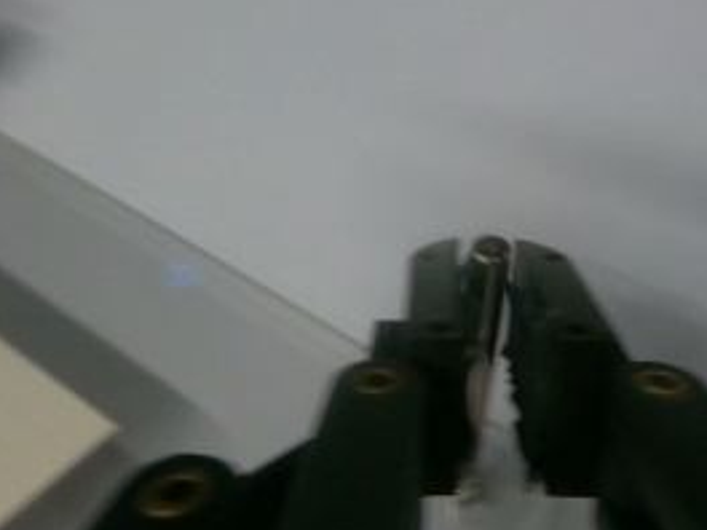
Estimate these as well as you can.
Q1. what is distance of the spot at pixel x=611, y=57 to the camera
Use millimeters. Answer in JSON.
A1. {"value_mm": 167}

Q2. What's the camera depth reading for the spot at pixel x=220, y=301, in millimeters? Answer in JSON.
A2. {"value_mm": 184}

Q3. From where this photo was taken, how far away is the spot at pixel x=644, y=445, in millimeters? Answer in JSON.
A3. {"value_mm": 57}

Q4. Say which is nearer to the lens: the spot at pixel x=544, y=113 or the spot at pixel x=175, y=293. Answer in JSON.
A4. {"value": "spot at pixel x=544, y=113"}

